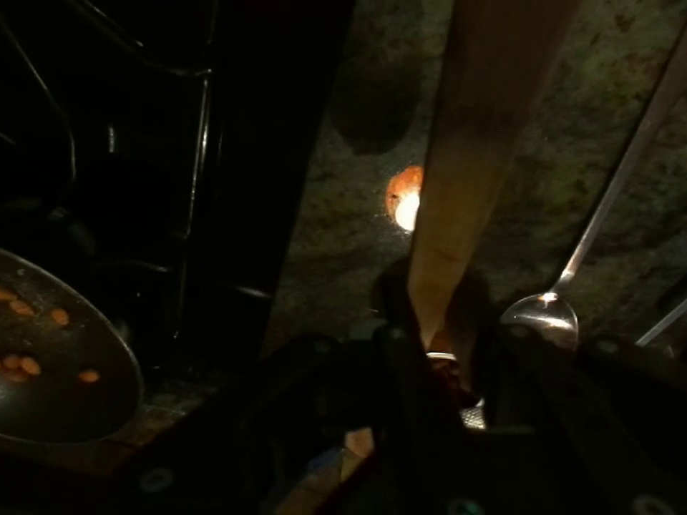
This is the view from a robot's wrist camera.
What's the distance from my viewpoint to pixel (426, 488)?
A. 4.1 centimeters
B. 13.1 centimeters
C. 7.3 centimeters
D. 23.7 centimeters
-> C.
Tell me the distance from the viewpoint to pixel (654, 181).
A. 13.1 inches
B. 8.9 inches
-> A.
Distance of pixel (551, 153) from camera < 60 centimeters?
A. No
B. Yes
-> B.
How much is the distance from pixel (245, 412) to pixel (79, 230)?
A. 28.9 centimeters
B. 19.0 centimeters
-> A.
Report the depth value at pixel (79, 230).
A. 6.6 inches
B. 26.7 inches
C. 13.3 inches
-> C.
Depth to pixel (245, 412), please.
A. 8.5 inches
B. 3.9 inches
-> B.
